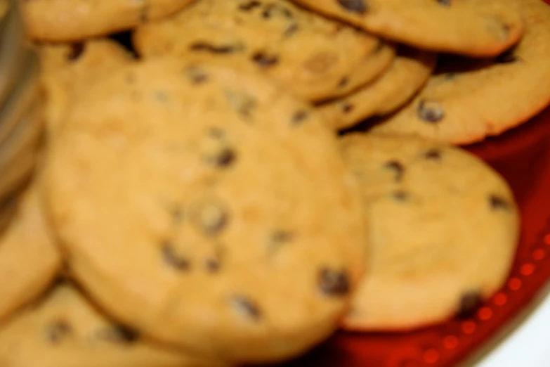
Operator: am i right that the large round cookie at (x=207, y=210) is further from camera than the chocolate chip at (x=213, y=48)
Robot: no
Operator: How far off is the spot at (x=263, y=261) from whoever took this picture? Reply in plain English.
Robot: The estimated depth of the spot at (x=263, y=261) from the camera is 0.228 meters.
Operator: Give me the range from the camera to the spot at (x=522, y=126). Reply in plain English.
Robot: The camera depth at the spot at (x=522, y=126) is 0.291 meters.
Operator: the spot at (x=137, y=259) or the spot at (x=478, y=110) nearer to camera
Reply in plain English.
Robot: From the camera's viewpoint, the closer of the spot at (x=137, y=259) and the spot at (x=478, y=110) is the spot at (x=137, y=259).
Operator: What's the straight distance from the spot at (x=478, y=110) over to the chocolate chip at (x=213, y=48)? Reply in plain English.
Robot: The spot at (x=478, y=110) and the chocolate chip at (x=213, y=48) are 0.075 meters apart.
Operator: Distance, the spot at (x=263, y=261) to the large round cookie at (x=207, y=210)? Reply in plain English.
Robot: The Euclidean distance from the spot at (x=263, y=261) to the large round cookie at (x=207, y=210) measures 0.017 meters.
